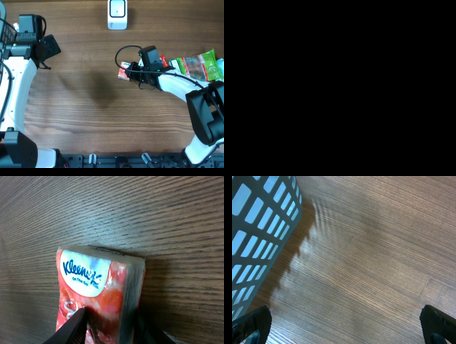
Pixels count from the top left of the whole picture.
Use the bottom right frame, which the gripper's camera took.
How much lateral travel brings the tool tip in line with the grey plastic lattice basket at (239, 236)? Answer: 103 millimetres left to line up with the grey plastic lattice basket at (239, 236).
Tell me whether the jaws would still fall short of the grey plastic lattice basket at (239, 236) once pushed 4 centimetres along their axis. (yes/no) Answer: Yes
